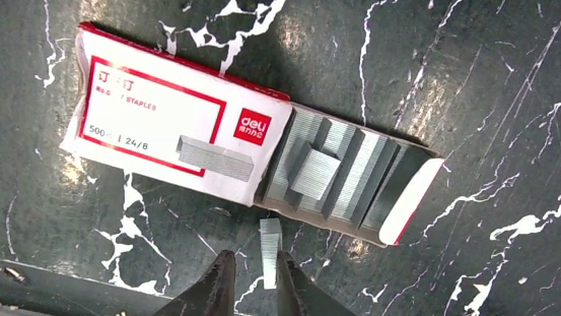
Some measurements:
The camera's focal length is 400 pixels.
Prompt: check: width of the box seen at (157,116) < 2.5 cm? Answer yes or no.
Response: no

Prompt: Compute the real length of the box seen at (157,116).
Response: approx. 12.1 cm

